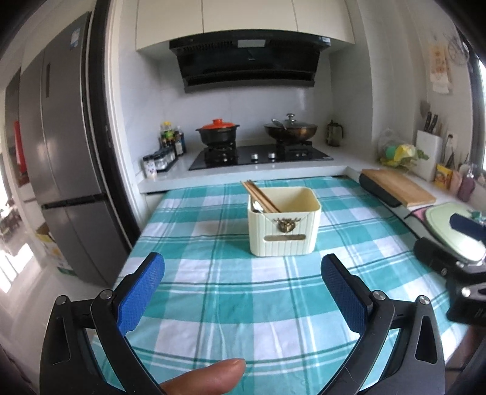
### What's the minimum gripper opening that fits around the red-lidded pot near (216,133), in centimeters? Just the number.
20.4

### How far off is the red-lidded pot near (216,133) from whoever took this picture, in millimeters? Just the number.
969

